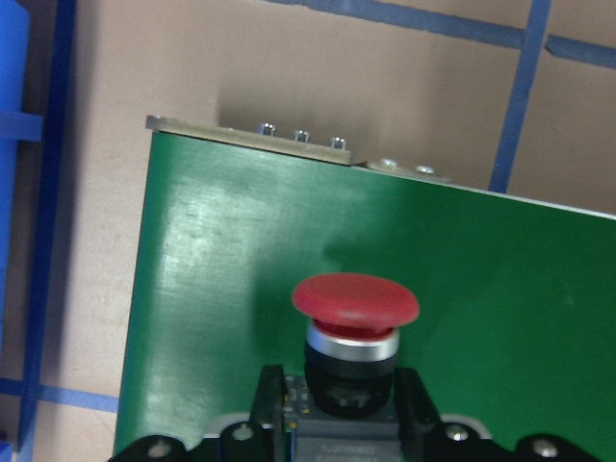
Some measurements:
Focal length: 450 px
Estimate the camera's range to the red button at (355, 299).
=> 147 millimetres
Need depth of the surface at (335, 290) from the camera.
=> 153 millimetres
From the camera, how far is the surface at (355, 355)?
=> 140 millimetres
